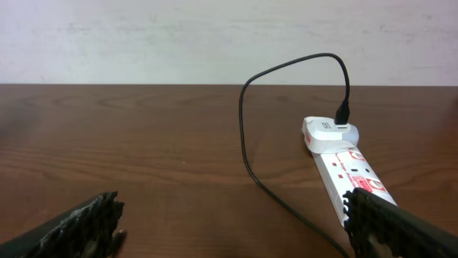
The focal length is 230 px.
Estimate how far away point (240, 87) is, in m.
0.586
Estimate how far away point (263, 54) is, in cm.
56.1
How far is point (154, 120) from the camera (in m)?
0.466
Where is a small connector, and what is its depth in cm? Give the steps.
Pixel: (342, 114)
Opposite edges: (340, 124), (346, 101)
Apparent size = √((346 - 340)² + (124 - 101)²) = 24 px
Physical size ≈ 3.4 cm
Depth = focal length × physical size / apparent size = 230 × 3.4 / 24 = 32.6 cm
